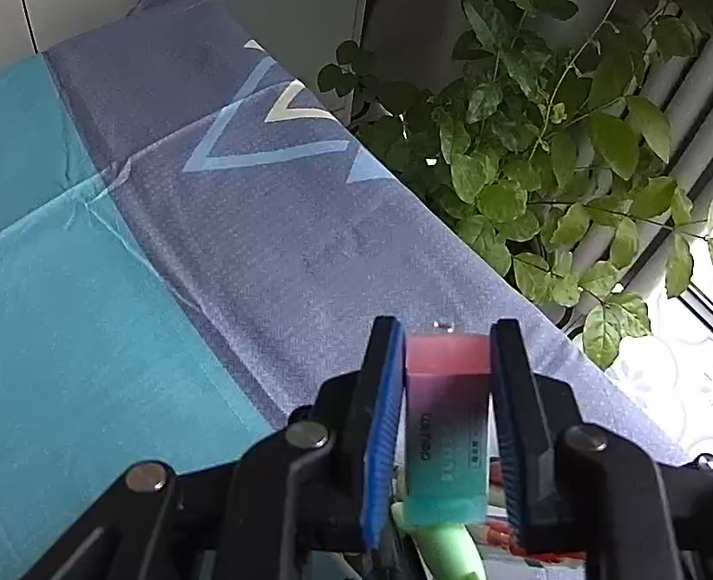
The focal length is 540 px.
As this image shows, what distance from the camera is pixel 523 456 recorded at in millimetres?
81

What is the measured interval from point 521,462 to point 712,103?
24.64 inches

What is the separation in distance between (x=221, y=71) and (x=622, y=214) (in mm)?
459

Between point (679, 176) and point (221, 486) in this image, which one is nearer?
point (221, 486)

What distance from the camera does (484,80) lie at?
477 mm

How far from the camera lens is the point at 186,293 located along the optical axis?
273mm

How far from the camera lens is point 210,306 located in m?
0.271

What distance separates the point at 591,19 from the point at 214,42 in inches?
17.42

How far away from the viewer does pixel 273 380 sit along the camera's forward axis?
0.255 m

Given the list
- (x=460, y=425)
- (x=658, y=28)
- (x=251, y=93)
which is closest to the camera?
(x=460, y=425)

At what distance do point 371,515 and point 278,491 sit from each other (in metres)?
0.015

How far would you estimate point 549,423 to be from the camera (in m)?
0.088

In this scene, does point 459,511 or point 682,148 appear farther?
point 682,148

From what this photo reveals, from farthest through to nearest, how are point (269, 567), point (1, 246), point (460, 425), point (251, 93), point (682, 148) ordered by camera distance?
point (682, 148) → point (251, 93) → point (1, 246) → point (460, 425) → point (269, 567)

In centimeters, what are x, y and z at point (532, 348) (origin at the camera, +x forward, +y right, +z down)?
(27.2, 9.2, 3.3)

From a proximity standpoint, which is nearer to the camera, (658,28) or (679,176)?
(658,28)

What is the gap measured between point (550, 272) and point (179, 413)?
16.36 inches

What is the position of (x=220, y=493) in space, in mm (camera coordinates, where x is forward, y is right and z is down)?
(83, -24, 34)

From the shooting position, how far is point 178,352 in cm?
25.7

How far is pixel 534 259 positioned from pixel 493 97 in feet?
0.654

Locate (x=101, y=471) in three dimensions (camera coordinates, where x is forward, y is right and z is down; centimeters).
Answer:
(22.2, -12.3, 8.9)

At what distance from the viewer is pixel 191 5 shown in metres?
0.405

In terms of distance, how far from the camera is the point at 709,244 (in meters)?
0.514
